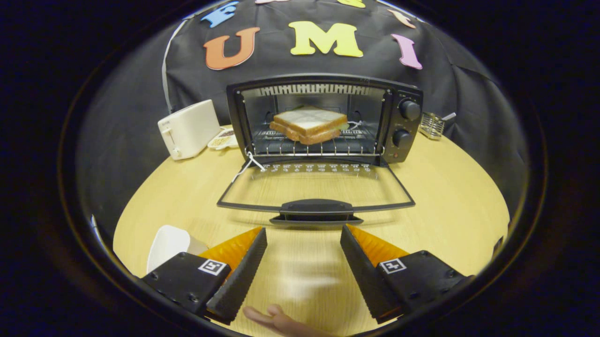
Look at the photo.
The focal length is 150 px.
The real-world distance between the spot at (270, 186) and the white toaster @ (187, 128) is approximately 31 cm.
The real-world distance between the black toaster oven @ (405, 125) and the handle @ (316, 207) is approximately 22 cm.
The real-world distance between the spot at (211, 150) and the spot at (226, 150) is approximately 6 cm.
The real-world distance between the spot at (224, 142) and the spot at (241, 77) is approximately 48 cm.
